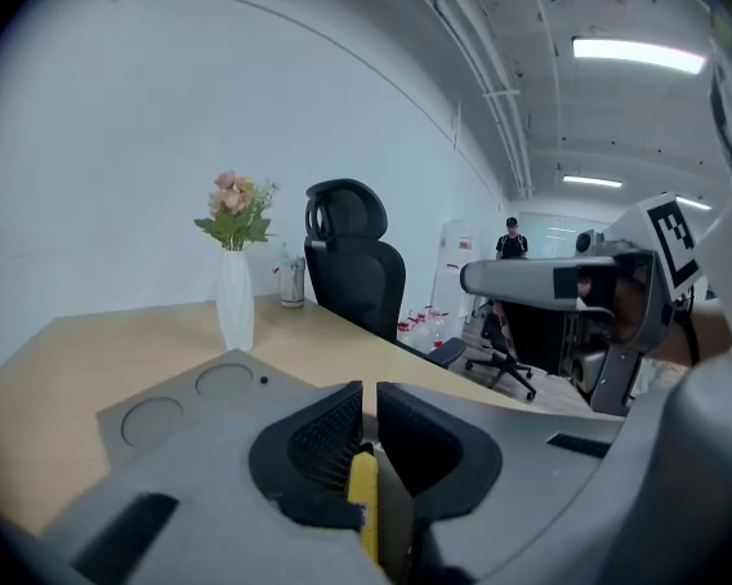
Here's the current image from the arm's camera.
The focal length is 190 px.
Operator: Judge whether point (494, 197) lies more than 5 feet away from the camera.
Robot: Yes.
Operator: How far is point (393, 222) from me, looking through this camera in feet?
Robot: 4.0 feet.
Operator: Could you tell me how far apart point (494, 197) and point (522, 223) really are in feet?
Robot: 5.8 feet.
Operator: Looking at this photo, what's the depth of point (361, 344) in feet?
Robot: 1.5 feet.
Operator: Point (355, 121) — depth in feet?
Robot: 2.7 feet.
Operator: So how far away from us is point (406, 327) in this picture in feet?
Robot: 4.2 feet.
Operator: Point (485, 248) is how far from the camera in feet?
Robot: 9.3 feet.
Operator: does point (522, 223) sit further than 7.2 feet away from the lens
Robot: Yes.
